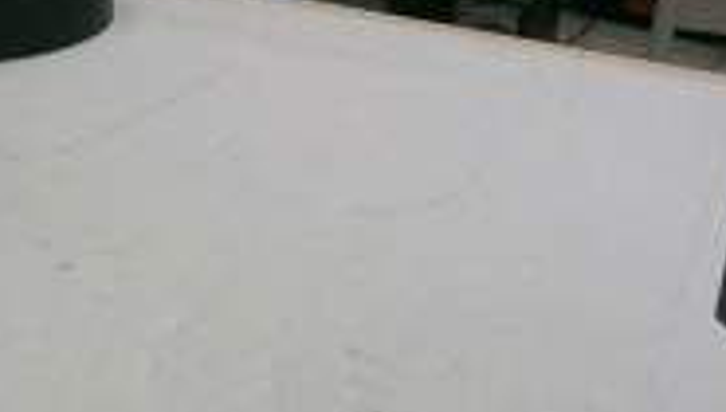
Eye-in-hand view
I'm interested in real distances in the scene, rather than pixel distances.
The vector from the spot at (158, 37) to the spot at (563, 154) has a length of 21 centimetres.
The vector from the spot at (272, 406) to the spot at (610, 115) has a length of 22 centimetres.
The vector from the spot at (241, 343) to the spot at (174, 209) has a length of 7 centimetres.
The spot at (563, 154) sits 33 centimetres from the camera.
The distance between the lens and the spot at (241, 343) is 21 centimetres.
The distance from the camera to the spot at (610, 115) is 37 centimetres.
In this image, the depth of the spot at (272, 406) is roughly 20 centimetres.
